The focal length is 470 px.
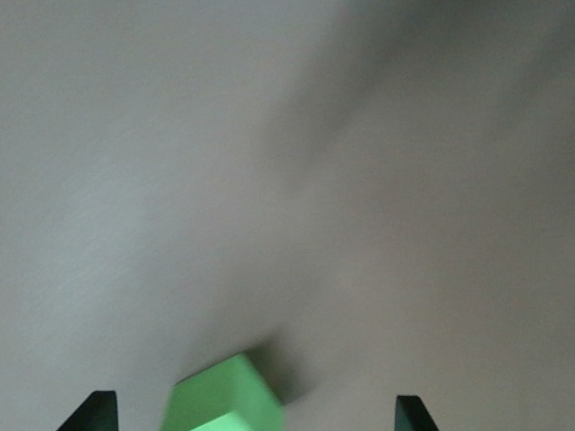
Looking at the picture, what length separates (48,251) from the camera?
0.31 meters

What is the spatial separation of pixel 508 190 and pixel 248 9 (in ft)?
0.63

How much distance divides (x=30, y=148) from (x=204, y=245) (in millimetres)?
122

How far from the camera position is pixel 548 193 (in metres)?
0.30

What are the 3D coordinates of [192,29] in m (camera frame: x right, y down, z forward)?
(-0.053, -0.104, 0.270)

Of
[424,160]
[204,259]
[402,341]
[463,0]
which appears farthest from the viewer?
[402,341]

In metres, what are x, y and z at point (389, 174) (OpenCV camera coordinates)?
(0.064, -0.026, 0.298)

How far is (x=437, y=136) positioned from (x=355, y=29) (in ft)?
0.26

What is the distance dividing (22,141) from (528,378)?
0.39 m

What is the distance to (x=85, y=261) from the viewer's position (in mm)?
315

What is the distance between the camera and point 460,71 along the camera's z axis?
27.8 cm

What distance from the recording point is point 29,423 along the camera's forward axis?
0.36m

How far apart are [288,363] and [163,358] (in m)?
0.09

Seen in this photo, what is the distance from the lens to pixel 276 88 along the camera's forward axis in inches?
11.05

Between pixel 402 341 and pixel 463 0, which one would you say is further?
pixel 402 341

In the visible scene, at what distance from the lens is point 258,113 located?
0.28 metres

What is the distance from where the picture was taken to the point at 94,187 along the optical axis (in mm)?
299

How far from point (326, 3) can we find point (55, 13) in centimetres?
15.1

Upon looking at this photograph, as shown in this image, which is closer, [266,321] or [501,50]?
[501,50]

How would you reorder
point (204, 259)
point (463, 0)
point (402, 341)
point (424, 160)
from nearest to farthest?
point (463, 0), point (424, 160), point (204, 259), point (402, 341)

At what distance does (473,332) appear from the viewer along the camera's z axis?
33.5cm

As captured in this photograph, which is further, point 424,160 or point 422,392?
point 422,392

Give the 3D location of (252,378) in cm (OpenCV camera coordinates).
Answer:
(-2.6, 11.9, 33.9)
